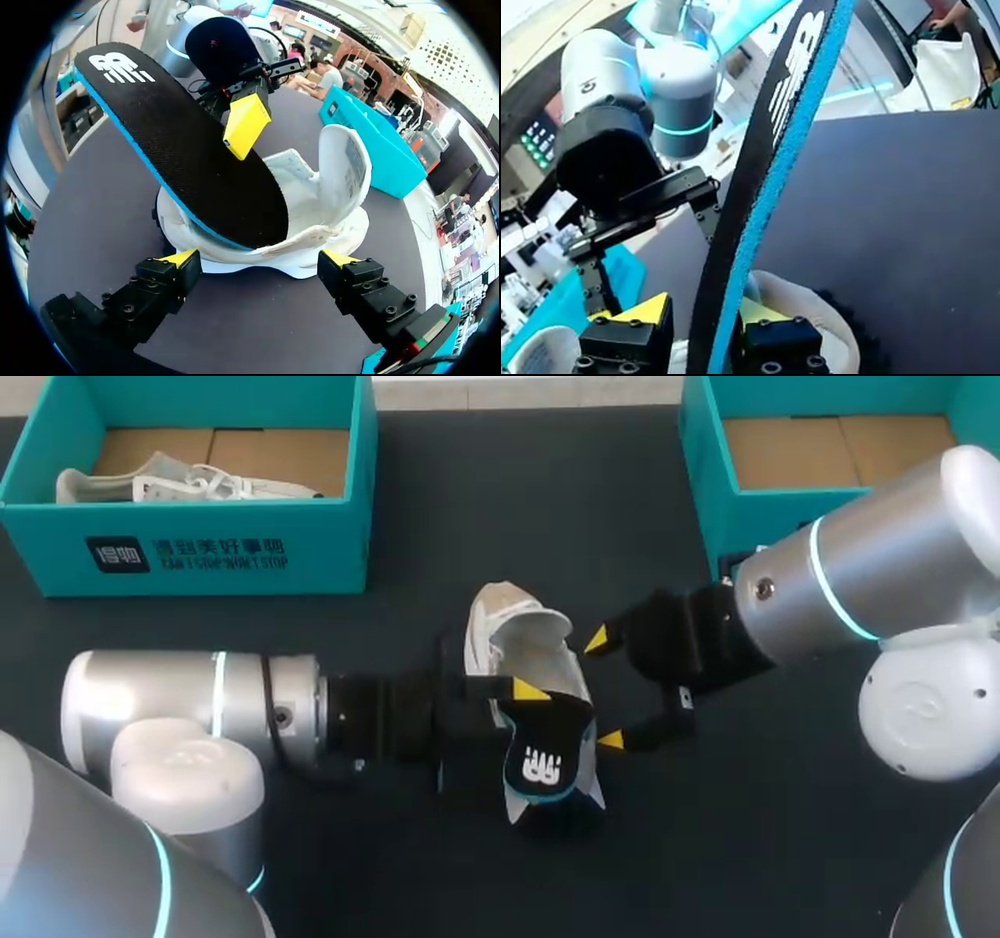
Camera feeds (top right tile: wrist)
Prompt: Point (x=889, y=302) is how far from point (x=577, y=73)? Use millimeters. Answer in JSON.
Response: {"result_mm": 372}

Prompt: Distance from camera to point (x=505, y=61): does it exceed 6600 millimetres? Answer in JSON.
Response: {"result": false}

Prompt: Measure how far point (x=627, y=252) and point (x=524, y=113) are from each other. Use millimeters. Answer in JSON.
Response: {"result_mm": 6722}

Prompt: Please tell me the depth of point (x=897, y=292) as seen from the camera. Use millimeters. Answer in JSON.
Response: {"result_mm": 182}

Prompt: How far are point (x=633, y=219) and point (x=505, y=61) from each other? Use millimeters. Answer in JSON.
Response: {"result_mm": 6242}

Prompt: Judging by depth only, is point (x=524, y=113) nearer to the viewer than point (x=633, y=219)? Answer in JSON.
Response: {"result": false}

